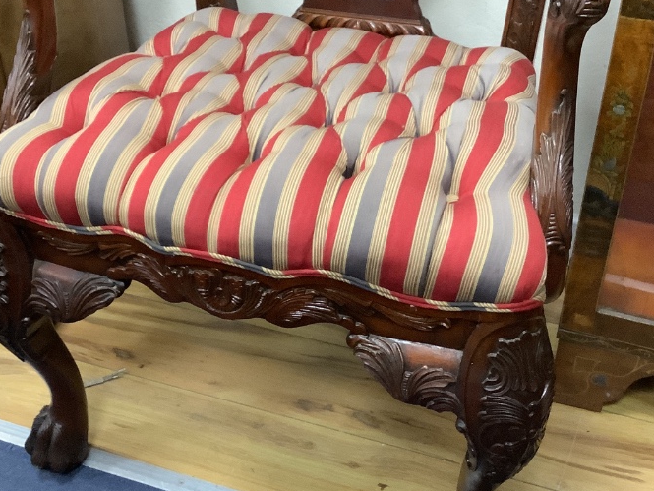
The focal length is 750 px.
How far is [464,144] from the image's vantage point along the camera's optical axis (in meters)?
0.76

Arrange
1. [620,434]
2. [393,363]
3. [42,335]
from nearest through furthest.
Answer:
[393,363]
[42,335]
[620,434]

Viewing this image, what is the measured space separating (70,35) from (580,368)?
0.97 metres

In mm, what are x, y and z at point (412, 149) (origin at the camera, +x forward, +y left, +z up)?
(743, -84, 95)

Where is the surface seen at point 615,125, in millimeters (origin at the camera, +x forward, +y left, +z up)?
(944, -359, 150)

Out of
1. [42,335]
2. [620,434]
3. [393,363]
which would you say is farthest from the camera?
[620,434]

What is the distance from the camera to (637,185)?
1.01 m

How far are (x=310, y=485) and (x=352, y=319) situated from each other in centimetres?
38

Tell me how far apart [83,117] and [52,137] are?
53 mm

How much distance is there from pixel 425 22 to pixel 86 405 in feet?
2.35

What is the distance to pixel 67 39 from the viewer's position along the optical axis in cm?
124

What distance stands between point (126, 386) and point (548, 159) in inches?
30.2

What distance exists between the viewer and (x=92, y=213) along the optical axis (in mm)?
734

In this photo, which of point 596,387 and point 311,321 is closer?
point 311,321

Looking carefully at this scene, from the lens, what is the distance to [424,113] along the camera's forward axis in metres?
0.84

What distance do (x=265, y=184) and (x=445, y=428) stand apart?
22.8 inches

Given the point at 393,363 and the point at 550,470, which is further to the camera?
the point at 550,470

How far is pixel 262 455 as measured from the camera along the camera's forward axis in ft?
3.49

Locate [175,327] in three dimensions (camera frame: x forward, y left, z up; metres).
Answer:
(1.30, 0.26, -0.14)

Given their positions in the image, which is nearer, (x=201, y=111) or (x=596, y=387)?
(x=201, y=111)

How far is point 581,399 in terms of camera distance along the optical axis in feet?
3.75

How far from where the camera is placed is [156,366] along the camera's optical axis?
1.21 m

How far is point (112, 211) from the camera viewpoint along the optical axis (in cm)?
73
